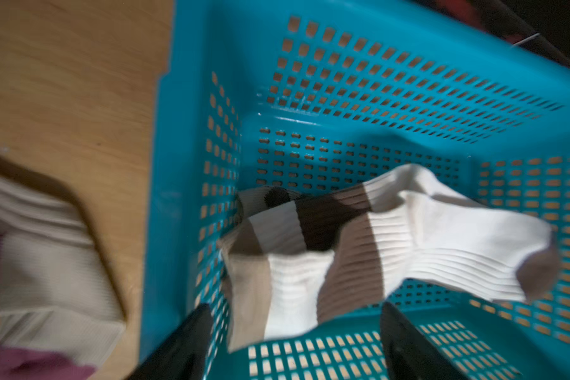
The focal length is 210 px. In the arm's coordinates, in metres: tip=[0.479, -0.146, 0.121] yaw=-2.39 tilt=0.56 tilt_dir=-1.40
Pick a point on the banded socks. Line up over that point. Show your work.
Banded socks: at (440, 237)
Spot straight below the gripper: (267, 276)
Gap right in the image ≈ 0.152 m
Gap up in the image ≈ 0.012 m
Image right, in the arm's axes = (cos(yaw), sin(yaw)) = (cos(-2.39), sin(-2.39)) = (-0.731, -0.683)
Image up, in the arm's axes = (-sin(yaw), cos(yaw)) = (0.683, -0.731)
Move = gap right · image right + gap up · image up = 0.152 · (-0.731, -0.683) + 0.012 · (0.683, -0.731) = (-0.103, -0.113) m
New position = tip + move = (0.479, -0.146) + (-0.103, -0.113) = (0.376, -0.259) m
Distance to move = √((-0.103)² + (-0.113)²) = 0.153 m
Lined up already (within 0.02 m)? 0.153 ≥ 0.02, so no
